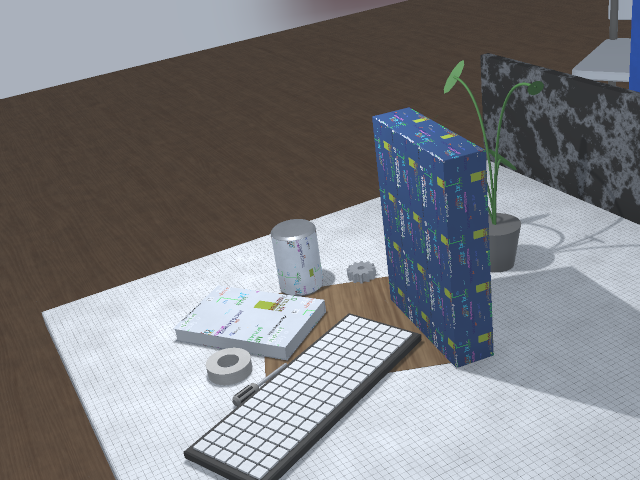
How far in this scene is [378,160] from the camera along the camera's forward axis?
121.3 centimetres

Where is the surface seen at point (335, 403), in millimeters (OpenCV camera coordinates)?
(20, 213, 1083)

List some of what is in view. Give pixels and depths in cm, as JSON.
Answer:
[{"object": "gear", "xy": [361, 272], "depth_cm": 138.5}, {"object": "can", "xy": [297, 257], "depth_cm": 133.6}]

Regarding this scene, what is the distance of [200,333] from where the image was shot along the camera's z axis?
1267mm

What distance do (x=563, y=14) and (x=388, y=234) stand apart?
179.50 inches

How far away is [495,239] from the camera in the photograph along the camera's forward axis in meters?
1.32

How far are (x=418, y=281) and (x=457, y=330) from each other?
0.10 m

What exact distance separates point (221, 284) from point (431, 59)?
3610mm

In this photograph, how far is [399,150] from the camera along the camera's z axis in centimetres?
112.8

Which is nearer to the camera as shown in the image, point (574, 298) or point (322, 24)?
point (574, 298)

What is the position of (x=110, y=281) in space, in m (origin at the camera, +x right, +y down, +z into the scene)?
(-0.711, 0.141, 2.828)

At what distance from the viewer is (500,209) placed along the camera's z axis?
156.9cm

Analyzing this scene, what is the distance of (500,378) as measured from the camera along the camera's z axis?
1115mm

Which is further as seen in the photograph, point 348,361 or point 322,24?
point 322,24

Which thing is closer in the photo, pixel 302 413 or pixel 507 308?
pixel 302 413

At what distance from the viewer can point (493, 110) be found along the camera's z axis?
171.6 cm

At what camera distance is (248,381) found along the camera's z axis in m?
1.18

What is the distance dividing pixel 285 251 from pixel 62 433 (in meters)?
1.09
